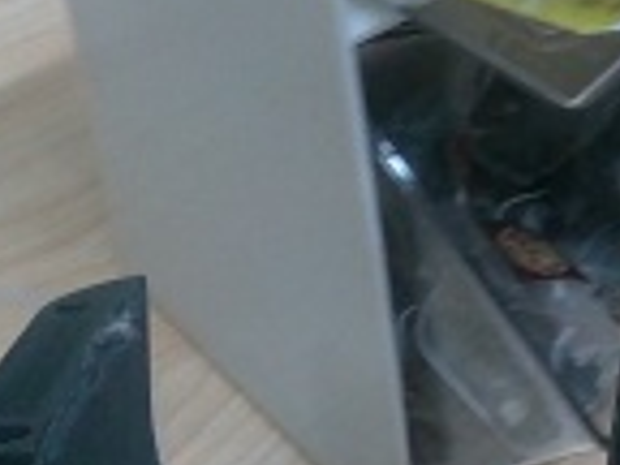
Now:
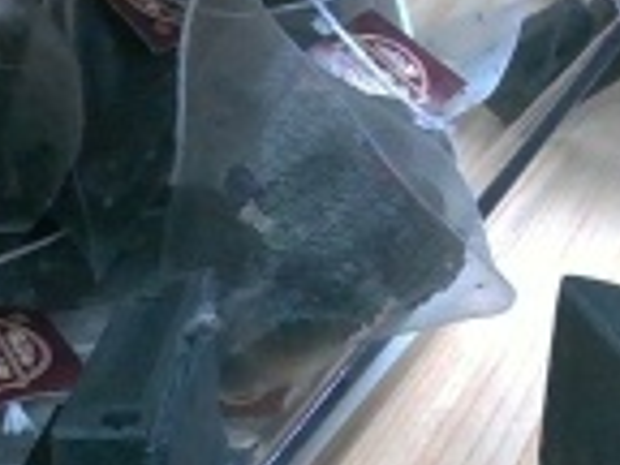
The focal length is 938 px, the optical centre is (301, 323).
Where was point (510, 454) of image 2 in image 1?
out of view
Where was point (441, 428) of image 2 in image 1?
out of view
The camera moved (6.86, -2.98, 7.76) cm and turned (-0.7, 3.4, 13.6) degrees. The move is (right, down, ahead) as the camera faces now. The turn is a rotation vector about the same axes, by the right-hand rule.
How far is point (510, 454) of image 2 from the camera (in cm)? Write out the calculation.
In image 1: out of view, so can't triangulate
Estimated depth ≈ 18.3 cm
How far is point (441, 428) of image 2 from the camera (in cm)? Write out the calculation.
In image 1: out of view, so can't triangulate
Estimated depth ≈ 18.9 cm
